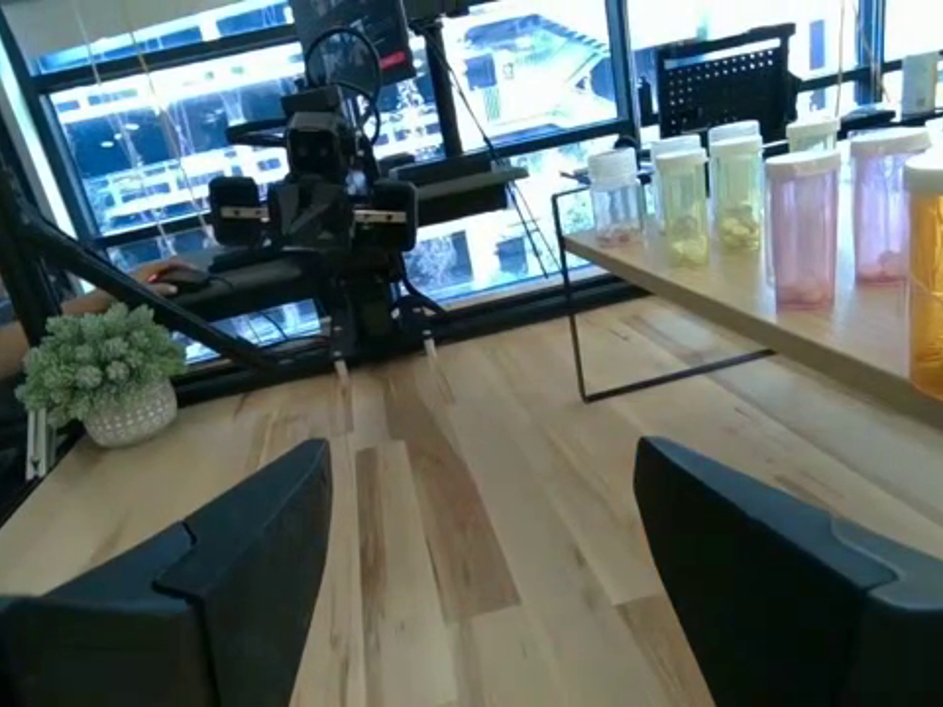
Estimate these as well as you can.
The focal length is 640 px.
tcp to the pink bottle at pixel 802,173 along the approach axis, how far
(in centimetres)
16.2cm.
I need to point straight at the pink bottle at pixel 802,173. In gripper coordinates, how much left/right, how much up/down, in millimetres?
134mm right and 36mm up.
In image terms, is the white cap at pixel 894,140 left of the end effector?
Nope.
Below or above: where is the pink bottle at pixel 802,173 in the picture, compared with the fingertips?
Above.
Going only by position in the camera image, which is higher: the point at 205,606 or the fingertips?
The fingertips.
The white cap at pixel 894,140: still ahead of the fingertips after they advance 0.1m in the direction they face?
Yep.
